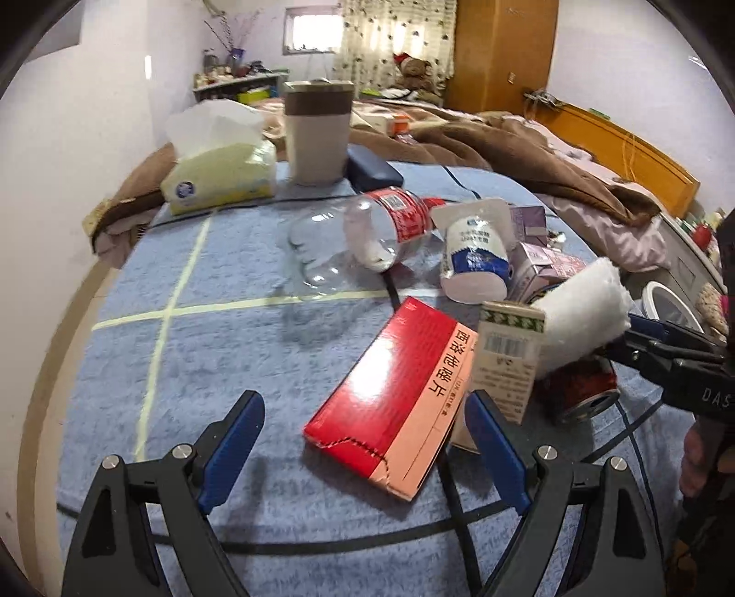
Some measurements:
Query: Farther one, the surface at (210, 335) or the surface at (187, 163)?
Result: the surface at (187, 163)
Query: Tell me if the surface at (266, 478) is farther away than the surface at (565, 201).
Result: no
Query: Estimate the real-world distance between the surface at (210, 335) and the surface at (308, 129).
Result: around 245 mm
